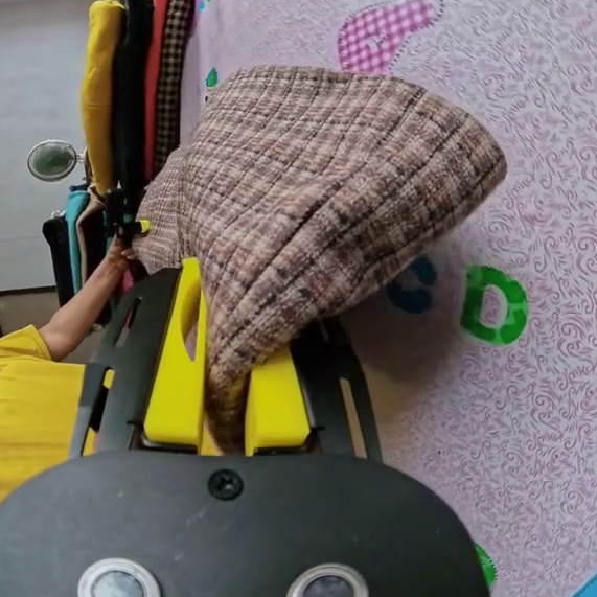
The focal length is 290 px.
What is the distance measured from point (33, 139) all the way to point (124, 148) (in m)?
1.86

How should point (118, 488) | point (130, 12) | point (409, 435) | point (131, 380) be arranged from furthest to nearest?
1. point (130, 12)
2. point (409, 435)
3. point (131, 380)
4. point (118, 488)

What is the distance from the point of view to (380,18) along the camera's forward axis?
15.5 centimetres

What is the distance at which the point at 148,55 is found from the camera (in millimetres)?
503

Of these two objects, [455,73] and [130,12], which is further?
[130,12]

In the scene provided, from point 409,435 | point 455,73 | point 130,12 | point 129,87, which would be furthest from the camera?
point 129,87

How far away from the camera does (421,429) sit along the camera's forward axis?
0.20 meters

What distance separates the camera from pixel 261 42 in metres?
0.28

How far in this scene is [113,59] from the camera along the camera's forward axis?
1.488ft

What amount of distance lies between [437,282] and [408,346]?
1.93 inches

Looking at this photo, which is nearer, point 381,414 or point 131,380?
point 131,380

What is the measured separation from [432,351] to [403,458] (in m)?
0.09

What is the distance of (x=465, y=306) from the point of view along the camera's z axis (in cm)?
16.4

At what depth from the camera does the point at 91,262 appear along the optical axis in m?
0.76

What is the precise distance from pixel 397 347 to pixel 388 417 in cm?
5.7

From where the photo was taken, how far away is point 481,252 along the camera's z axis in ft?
0.50

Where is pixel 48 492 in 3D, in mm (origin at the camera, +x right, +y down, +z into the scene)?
(-41, 38, 34)

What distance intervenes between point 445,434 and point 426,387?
3.5 centimetres

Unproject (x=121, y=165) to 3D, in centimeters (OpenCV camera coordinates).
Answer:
(-48.1, -36.9, 65.5)

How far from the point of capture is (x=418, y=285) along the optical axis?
19.1 centimetres

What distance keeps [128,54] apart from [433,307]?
0.79 metres

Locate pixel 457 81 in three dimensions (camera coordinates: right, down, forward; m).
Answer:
(0.103, -0.118, 0.134)

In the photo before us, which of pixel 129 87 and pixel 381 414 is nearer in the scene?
pixel 381 414
